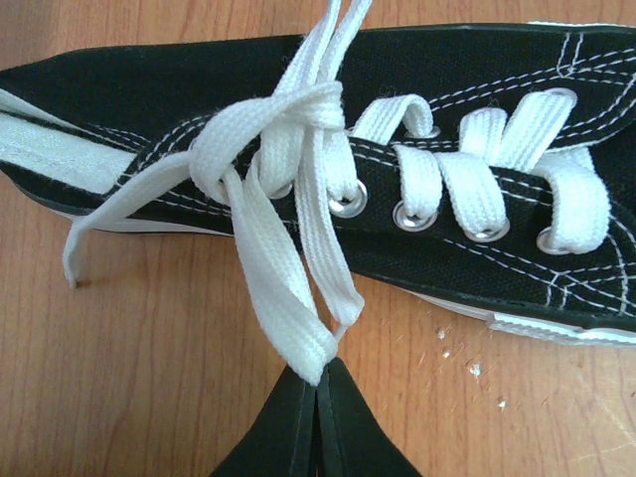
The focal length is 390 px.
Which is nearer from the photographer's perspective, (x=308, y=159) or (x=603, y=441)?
(x=308, y=159)

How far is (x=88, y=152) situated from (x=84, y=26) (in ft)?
0.331

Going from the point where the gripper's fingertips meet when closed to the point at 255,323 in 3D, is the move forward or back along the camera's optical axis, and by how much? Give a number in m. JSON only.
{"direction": "forward", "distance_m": 0.044}

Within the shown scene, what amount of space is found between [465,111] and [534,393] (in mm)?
88

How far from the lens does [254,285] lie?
84 mm

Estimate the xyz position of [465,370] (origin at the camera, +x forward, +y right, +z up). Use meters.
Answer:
(0.124, 0.049, -0.042)

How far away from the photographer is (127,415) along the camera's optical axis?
14.3cm

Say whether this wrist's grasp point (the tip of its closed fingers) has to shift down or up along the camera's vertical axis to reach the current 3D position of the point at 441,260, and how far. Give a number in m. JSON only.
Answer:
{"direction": "up", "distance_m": 0.029}

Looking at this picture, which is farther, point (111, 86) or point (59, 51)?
point (59, 51)

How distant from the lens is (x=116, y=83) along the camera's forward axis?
0.123 meters

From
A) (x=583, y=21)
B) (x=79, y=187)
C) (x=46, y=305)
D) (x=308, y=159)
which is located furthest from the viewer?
(x=46, y=305)

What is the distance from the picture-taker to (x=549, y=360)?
0.120m

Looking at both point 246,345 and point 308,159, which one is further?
point 246,345

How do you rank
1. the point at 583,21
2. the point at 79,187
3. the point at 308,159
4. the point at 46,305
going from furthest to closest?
1. the point at 46,305
2. the point at 583,21
3. the point at 79,187
4. the point at 308,159

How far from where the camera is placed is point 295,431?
0.061 m

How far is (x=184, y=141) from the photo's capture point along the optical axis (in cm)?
8.9

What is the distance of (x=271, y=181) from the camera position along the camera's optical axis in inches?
3.35

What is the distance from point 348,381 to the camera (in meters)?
0.078

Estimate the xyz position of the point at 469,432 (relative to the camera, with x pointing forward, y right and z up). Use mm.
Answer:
(121, 49, -61)

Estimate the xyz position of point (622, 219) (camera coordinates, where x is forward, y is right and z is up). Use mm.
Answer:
(81, 65, 5)

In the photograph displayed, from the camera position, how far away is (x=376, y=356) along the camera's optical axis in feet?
0.427

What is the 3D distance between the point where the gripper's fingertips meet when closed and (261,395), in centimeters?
4.8

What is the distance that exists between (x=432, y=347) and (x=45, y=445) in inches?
5.91

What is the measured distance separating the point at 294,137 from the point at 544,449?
0.389 ft

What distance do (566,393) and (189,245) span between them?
0.137m

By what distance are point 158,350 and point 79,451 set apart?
0.049 m

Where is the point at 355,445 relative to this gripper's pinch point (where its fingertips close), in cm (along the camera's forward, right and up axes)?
(-3.9, 0.5, 0.4)
